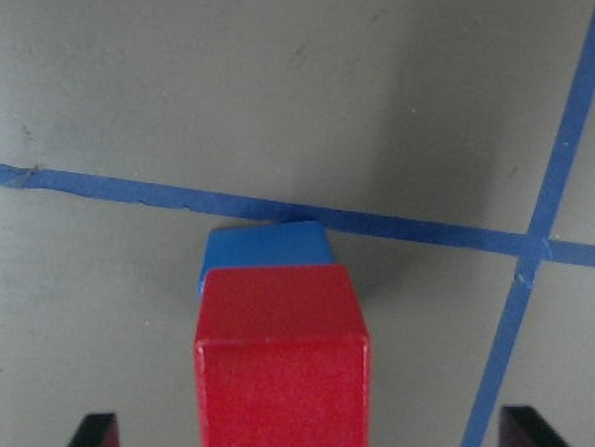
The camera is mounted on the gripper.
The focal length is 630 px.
Q: From this vantage point, how far off is the surface at (510, 278)? A rough figure will do. Write numbers in words.
A: Twenty-eight centimetres.
Q: From this vantage point, how far off is the surface at (330, 323)? A rough figure will do. Write numbers in words.
A: Eighteen centimetres.
Q: From this vantage point, how far off is the surface at (368, 175)? A rough figure will do. Write numbers in words.
A: Twenty-six centimetres.
Q: From this vantage point, how far off is the surface at (251, 168)? A rough figure will do. Write numbers in words.
A: Twenty-six centimetres.
Q: From this vantage point, how far off is the surface at (151, 411)? A rough figure will do. Write numbers in words.
A: Twenty-nine centimetres.
Q: From this vantage point, how far off is the surface at (57, 182)? A rough figure will do. Write numbers in words.
A: Twenty-five centimetres.
